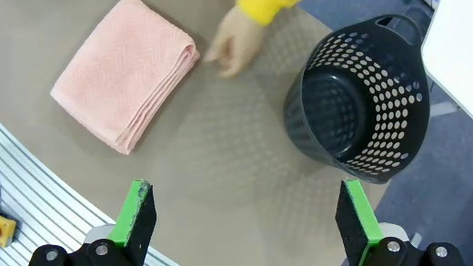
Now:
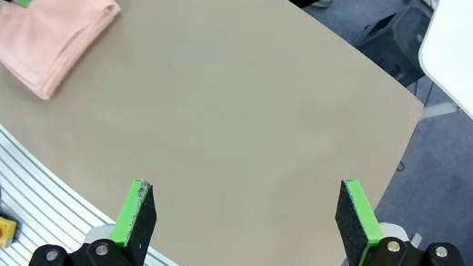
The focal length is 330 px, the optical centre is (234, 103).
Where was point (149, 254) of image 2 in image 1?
[149, 254]
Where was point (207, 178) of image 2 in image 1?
[208, 177]
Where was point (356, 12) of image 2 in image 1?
[356, 11]
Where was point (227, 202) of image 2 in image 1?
[228, 202]
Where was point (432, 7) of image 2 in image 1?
[433, 7]
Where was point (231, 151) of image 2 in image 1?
[231, 151]
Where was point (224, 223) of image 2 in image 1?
[224, 223]
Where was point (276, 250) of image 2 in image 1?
[276, 250]
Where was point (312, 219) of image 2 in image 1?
[312, 219]
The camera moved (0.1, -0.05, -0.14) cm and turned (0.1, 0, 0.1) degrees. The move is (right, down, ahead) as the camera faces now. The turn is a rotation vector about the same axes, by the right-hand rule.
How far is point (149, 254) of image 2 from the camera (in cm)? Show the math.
Match in image 1: (149, 254)
Lens distortion: too large to triangulate
Estimated depth ≈ 72.4 cm
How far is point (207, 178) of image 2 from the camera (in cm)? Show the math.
Match in image 1: (208, 177)
Lens distortion: small
Corrected for the turn = (208, 177) rotated by (-0.1, 0, -0.1) degrees = (208, 178)
Shift in x = 208 - 207 = 1 px, too small to triangulate
Estimated depth ≈ 63.3 cm
